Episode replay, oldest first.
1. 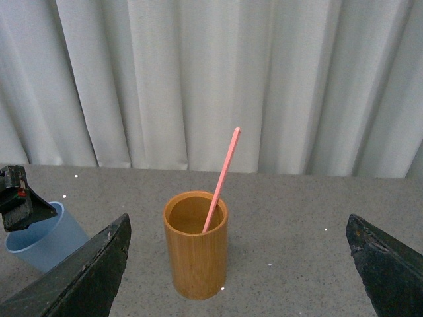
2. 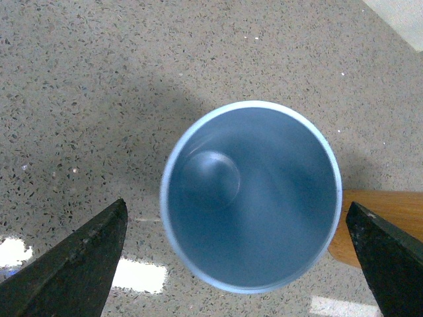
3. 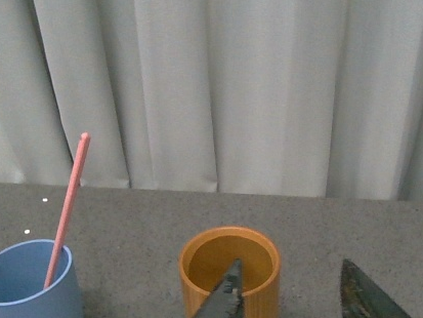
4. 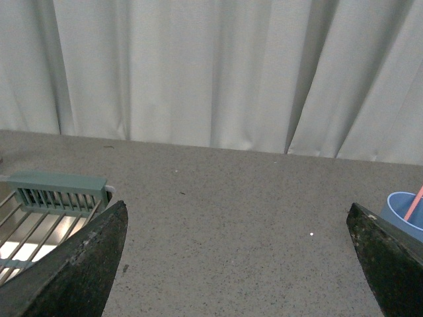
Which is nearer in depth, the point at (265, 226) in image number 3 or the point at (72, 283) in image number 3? The point at (72, 283) in image number 3 is closest.
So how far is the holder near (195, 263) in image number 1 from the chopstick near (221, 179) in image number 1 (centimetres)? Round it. Approximately 11 centimetres.
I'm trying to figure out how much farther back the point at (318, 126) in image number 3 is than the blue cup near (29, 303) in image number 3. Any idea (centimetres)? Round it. By about 23 centimetres.
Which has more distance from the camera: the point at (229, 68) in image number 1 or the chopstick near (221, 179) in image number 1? The point at (229, 68) in image number 1, it's more distant.
